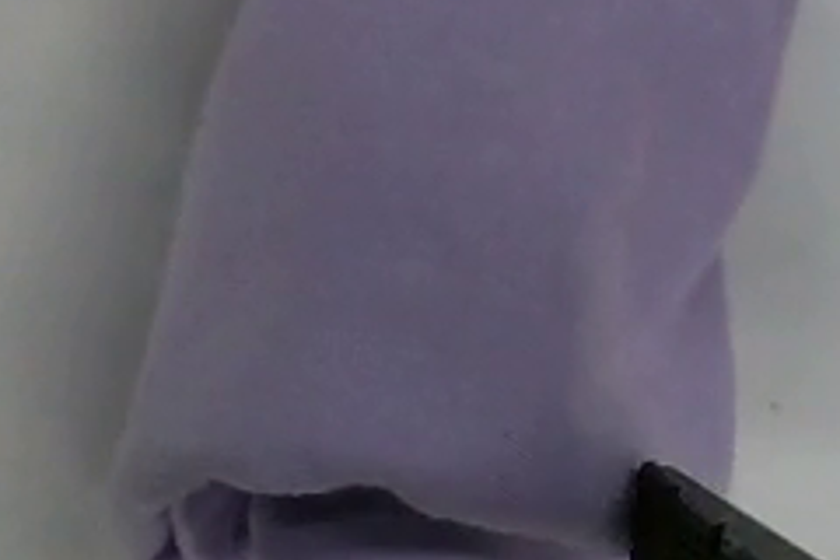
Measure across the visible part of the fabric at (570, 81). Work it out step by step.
True size ≈ 5.8 cm
Edges: (242, 13), (763, 121)
Apparent size = √((763 - 242)² + (121 - 13)²) = 532 px
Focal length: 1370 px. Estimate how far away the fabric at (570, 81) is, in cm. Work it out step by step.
Depth = focal length × true size / apparent size = 1370 × 5.8 / 532 = 14.9 cm
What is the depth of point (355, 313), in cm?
13.7
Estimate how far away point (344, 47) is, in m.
0.142
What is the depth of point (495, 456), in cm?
13.4
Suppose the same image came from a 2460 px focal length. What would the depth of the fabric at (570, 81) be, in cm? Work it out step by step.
Depth = focal length × true size / apparent size = 2460 × 5.8 / 532 = 26.8 cm
